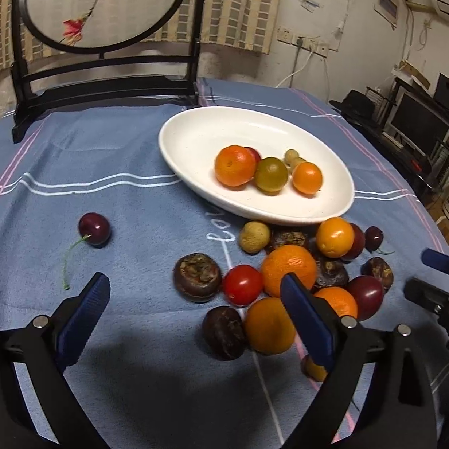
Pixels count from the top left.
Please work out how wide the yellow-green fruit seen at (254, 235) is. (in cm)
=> Looks like 2.8 centimetres.
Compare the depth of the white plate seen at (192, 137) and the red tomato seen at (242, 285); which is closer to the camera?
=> Looks like the red tomato.
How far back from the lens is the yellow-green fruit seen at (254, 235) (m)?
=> The camera is 0.178 metres from the yellow-green fruit seen at (254, 235).
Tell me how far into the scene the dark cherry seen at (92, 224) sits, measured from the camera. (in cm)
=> It's about 17.0 centimetres away.
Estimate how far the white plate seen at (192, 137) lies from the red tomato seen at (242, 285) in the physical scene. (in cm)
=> ~22.0 centimetres
